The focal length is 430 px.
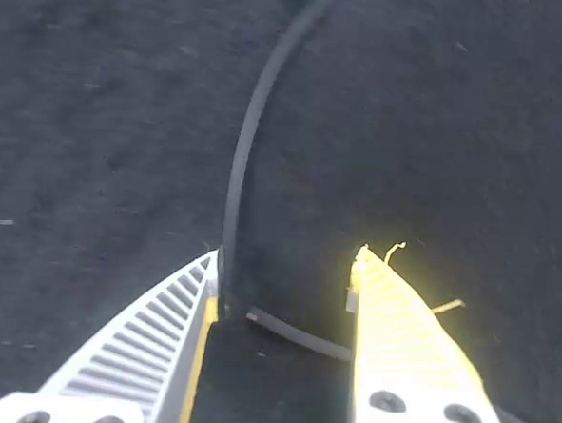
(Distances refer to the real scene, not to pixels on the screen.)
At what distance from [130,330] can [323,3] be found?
0.13 meters

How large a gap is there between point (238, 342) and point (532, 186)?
135mm

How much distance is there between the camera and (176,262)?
140 millimetres

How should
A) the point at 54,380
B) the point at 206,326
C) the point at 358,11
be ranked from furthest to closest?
1. the point at 358,11
2. the point at 206,326
3. the point at 54,380

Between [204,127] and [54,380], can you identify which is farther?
[204,127]

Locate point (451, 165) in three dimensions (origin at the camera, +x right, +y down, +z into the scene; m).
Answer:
(0.066, -0.018, 0.172)

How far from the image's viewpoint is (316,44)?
6.29 inches

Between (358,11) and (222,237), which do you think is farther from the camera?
(358,11)

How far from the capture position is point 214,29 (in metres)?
0.15

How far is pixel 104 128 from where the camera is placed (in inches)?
5.41

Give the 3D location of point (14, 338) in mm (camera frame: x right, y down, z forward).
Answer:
(-79, 38, 126)

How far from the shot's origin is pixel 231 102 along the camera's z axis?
14.9 cm

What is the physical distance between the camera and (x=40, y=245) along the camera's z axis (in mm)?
130

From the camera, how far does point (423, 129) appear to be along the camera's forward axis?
0.557 ft

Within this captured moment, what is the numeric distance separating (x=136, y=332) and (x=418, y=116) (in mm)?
130

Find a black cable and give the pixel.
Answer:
[245,151]

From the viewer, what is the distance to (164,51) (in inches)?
5.68
